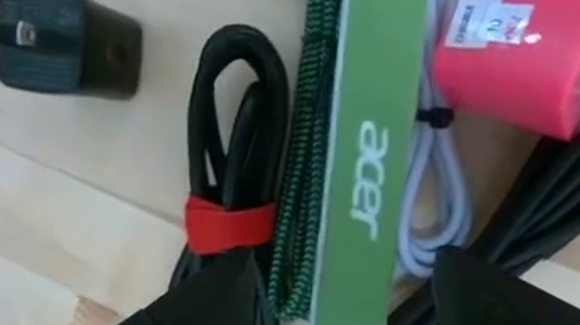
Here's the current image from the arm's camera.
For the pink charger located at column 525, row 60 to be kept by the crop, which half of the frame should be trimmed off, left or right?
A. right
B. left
B
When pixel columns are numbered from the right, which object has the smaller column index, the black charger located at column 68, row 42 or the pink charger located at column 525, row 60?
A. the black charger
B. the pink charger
B
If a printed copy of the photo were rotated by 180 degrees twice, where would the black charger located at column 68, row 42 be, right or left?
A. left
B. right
A
